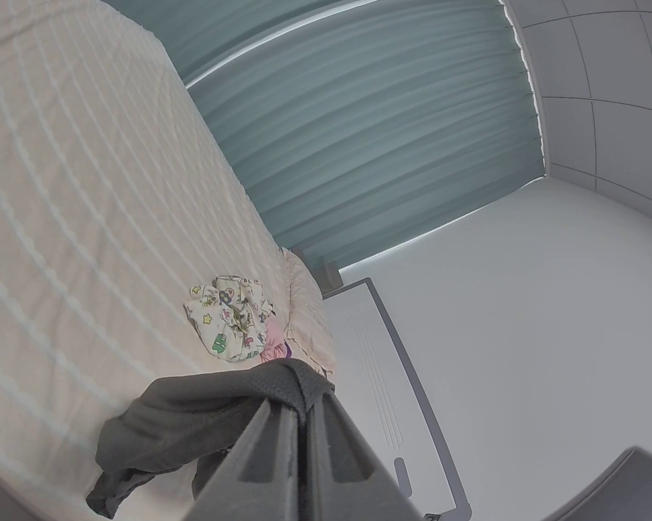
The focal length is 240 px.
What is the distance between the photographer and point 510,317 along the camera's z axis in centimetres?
103.5

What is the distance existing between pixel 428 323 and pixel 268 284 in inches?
34.16

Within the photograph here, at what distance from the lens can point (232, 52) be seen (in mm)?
1170

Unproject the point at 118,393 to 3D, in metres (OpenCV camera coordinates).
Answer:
(-0.302, 0.199, 0.246)

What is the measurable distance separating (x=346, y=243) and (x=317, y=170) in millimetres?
629

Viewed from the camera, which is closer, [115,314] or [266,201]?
[115,314]

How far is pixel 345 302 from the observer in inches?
63.29

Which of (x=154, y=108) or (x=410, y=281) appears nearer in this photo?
(x=154, y=108)

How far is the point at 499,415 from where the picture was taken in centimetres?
70.8

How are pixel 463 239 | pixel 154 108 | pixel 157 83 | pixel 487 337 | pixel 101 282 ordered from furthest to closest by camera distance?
1. pixel 463 239
2. pixel 487 337
3. pixel 157 83
4. pixel 154 108
5. pixel 101 282

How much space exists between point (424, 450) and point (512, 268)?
1.143 meters

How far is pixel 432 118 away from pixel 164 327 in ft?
6.523

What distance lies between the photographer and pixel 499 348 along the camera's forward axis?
937 millimetres

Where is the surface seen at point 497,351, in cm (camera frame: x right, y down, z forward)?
(79.1, 40.4, 93.1)

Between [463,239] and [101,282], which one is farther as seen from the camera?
[463,239]

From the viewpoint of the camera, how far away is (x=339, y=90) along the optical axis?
140.9cm

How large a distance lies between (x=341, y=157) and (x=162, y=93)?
118.8cm

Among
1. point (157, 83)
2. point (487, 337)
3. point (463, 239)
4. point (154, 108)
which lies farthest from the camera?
point (463, 239)

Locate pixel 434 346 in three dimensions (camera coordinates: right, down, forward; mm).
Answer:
(546, 420, 1106)

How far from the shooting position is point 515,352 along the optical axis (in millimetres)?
881

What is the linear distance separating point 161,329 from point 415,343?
113.5 centimetres

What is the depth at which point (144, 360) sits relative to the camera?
0.321 metres

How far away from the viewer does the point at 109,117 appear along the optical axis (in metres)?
0.405
